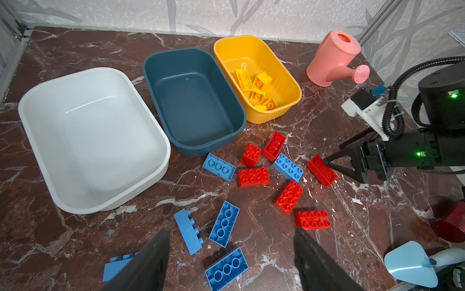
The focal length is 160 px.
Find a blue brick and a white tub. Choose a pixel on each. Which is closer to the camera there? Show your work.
Blue brick: pixel (220, 234), depth ≈ 28.0 cm
White tub: pixel (97, 137), depth ≈ 32.1 cm
Compare the depths: 28.0 < 32.1
Answer: blue brick
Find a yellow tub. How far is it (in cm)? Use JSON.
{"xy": [244, 49], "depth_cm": 48.9}
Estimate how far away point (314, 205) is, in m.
0.356
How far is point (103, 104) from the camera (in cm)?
35.1
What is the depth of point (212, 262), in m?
0.274
